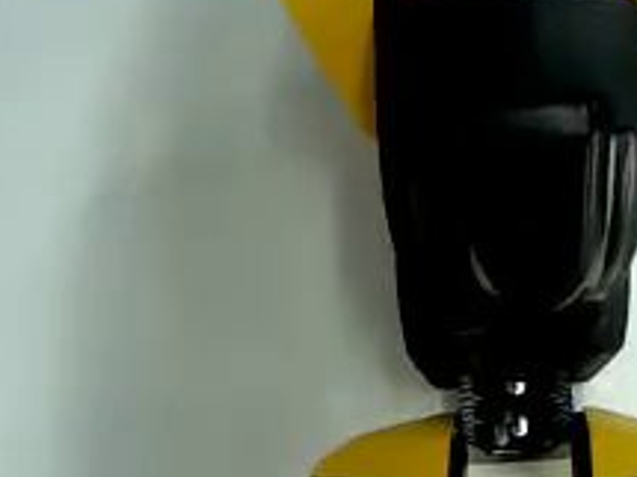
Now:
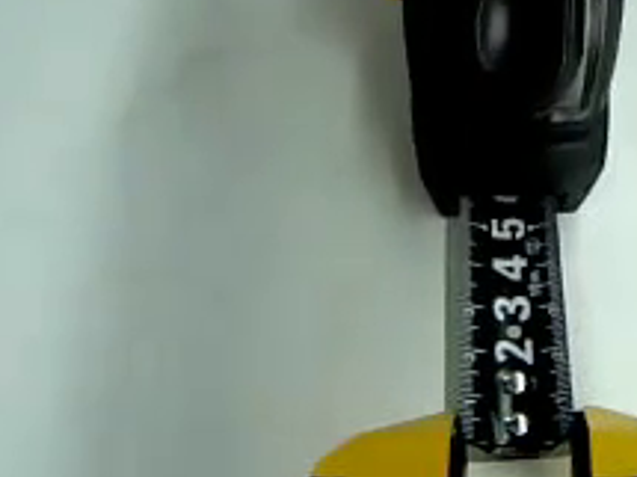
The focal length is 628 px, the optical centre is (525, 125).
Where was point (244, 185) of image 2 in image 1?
[226, 331]
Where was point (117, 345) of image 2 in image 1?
out of view
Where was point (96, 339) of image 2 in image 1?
out of view
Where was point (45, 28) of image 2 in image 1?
[10, 124]
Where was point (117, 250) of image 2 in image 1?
[94, 395]
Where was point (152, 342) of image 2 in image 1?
out of view
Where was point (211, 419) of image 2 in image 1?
out of view
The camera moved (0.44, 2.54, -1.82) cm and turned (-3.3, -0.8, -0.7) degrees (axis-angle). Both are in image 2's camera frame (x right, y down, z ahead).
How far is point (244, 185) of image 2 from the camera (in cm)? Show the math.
In image 1: (226, 331)
Lens distortion: too large to triangulate
Depth ≈ 15.7 cm
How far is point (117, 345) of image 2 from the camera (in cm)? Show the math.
In image 1: out of view, so can't triangulate
Depth ≈ 12.9 cm
